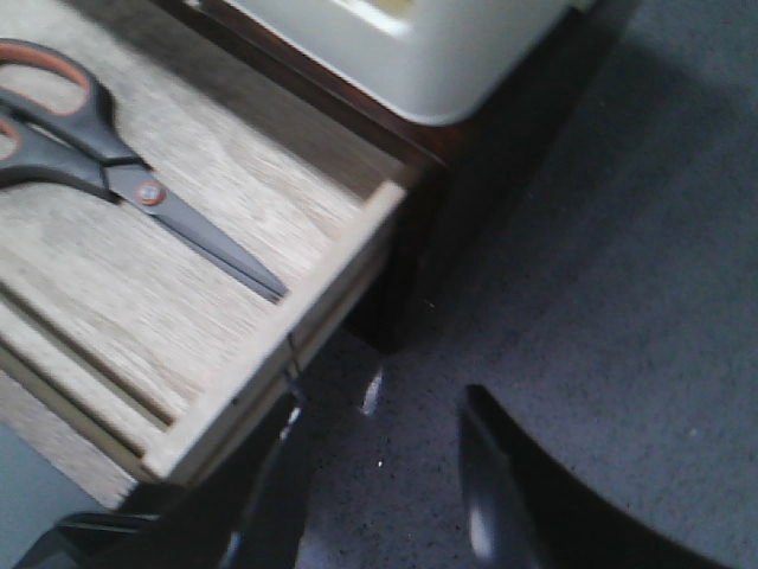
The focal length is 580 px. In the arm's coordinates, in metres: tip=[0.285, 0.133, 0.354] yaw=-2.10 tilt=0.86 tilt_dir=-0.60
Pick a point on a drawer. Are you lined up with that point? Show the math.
Drawer: at (143, 360)
Spot straight below the gripper: (357, 529)
Offset right in the image ≈ -0.084 m
Offset up in the image ≈ 0.051 m
Image right, in the arm's axes = (cos(yaw), sin(yaw)) = (cos(-2.10), sin(-2.10)) = (-0.505, -0.863)
Image up, in the arm's axes = (-sin(yaw), cos(yaw)) = (0.863, -0.505)
Move = offset right × image right + offset up × image up = -0.084 × (-0.505, -0.863) + 0.051 × (0.863, -0.505) = (0.086, 0.047) m
New position = tip + move = (0.285, 0.133) + (0.086, 0.047) = (0.371, 0.180) m
Length of the move = √(0.086² + 0.047²) = 0.098 m
Lined up (within 0.02 m)? 0.098 ≥ 0.02, so no
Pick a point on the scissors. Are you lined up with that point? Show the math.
Scissors: at (98, 165)
Spot straight below the gripper: (357, 529)
Offset right in the image ≈ -0.112 m
Offset up in the image ≈ 0.134 m
Image right, in the arm's axes = (cos(yaw), sin(yaw)) = (cos(-2.10), sin(-2.10)) = (-0.505, -0.863)
Image up, in the arm's axes = (-sin(yaw), cos(yaw)) = (0.863, -0.505)
Move = offset right × image right + offset up × image up = -0.112 × (-0.505, -0.863) + 0.134 × (0.863, -0.505) = (0.172, 0.029) m
New position = tip + move = (0.285, 0.133) + (0.172, 0.029) = (0.457, 0.162) m
Length of the move = √(0.172² + 0.029²) = 0.174 m
Lined up (within 0.02 m)? 0.174 ≥ 0.02, so no
